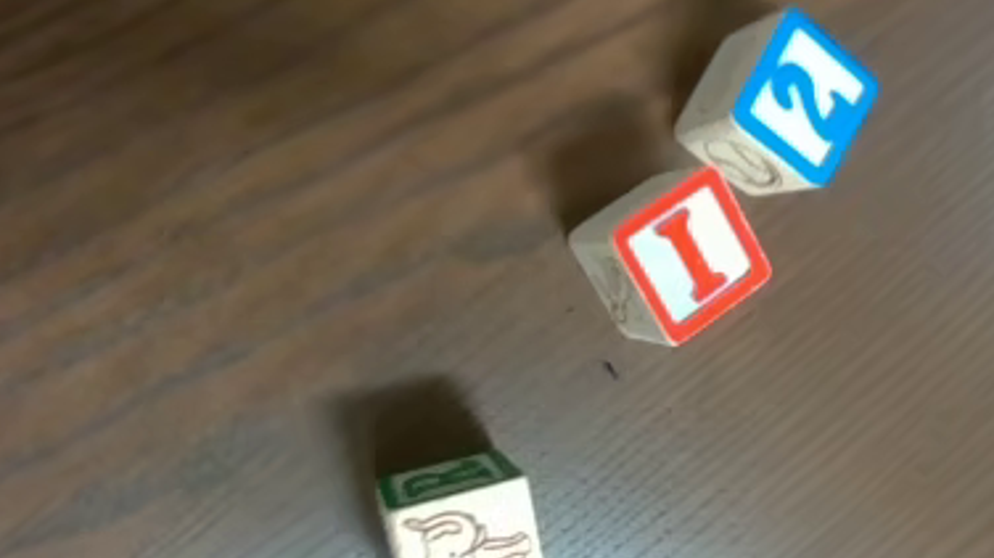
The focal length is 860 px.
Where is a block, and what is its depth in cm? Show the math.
Position in the image: (783, 96)
Opposite edges: (709, 64), (847, 147)
Size in pixels = √((847 − 709)² + (147 − 64)²) = 161 px
Physical size ≈ 3.9 cm
Distance from the camera = focal length × physical size / size in pixels = 860 × 3.9 / 161 = 20.8 cm
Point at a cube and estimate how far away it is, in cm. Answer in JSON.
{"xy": [456, 503], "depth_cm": 17.6}
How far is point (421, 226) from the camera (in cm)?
19.6
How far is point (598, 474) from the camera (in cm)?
21.9
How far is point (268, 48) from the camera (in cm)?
18.1
